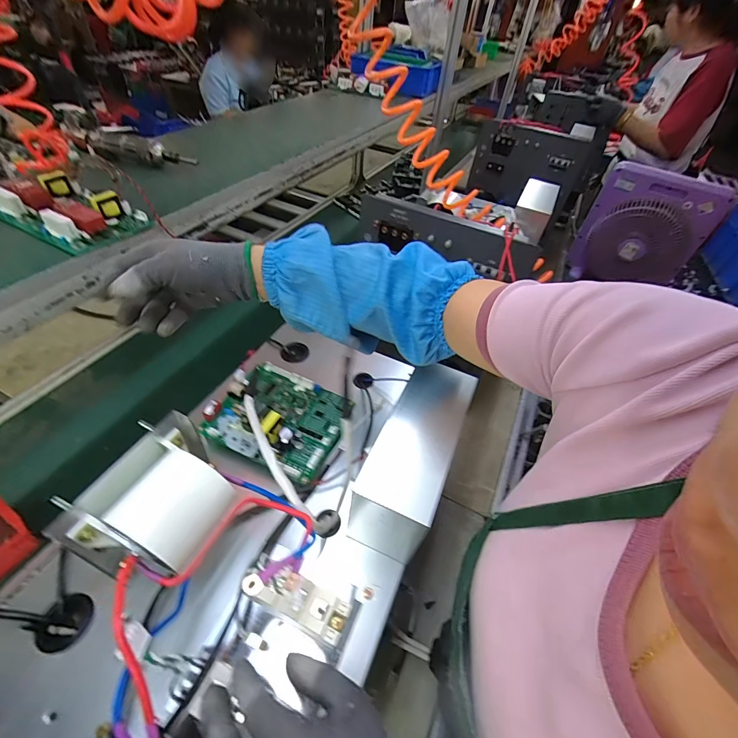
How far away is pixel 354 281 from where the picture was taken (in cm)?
36.4

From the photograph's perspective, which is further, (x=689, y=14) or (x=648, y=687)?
(x=689, y=14)

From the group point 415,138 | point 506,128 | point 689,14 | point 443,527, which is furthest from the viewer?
point 689,14

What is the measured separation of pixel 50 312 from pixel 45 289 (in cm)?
3.0

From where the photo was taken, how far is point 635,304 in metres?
0.22

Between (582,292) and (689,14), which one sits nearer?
(582,292)

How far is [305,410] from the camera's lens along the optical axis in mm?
467

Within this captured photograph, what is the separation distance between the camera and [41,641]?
1.011 ft

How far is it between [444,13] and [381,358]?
1810 millimetres

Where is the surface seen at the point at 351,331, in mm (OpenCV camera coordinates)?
(-19, -40, 391)

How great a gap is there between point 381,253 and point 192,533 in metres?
0.30

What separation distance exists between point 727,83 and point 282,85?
5.886 feet

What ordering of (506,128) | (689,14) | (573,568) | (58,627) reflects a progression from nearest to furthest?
(573,568)
(58,627)
(506,128)
(689,14)

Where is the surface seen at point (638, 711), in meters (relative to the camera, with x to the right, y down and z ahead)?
(0.111, 0.141, 0.150)

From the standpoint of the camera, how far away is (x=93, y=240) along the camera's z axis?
503 millimetres

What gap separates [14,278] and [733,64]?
2.31m

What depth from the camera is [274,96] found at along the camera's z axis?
64.35 inches

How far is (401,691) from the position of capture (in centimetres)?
53.7

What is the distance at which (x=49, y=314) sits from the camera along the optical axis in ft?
1.55

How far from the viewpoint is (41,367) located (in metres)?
0.86

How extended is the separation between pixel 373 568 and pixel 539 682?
7.71 inches

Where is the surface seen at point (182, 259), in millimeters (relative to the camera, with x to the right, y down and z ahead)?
(-171, -101, 337)

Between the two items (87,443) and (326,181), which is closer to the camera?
(87,443)
